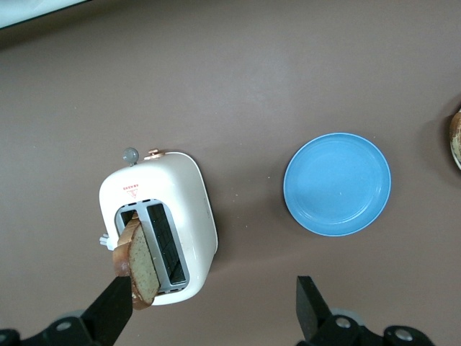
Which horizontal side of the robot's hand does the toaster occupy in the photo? Left
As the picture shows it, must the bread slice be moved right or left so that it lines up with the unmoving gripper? Right
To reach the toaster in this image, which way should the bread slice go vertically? Up
